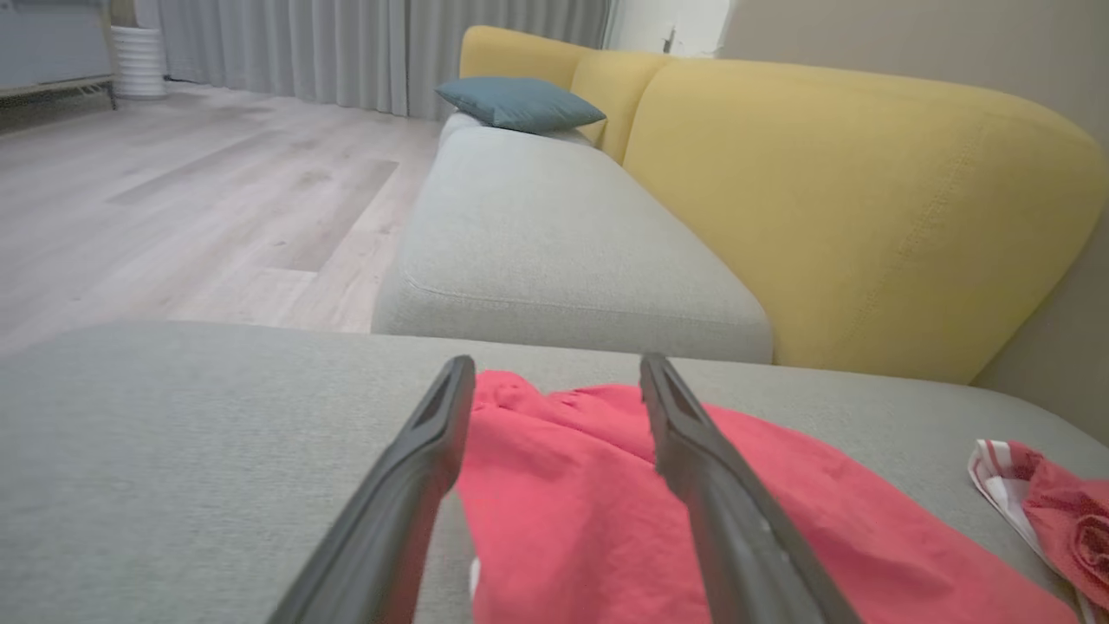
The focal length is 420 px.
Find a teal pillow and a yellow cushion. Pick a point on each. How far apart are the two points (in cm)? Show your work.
Teal pillow: at (525, 105), depth ≈ 144.6 cm
Yellow cushion: at (891, 198), depth ≈ 50.3 cm
Difference across the image ≈ 80.0 cm
Depth difference = 144.6 − 50.3 = 94.3 cm
Straight-line distance = √(difference across the image² + depth difference²) = √(80.0² + 94.3²) = 123.7 cm
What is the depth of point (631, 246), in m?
0.65
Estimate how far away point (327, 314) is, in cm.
97.4
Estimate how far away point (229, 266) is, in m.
1.05
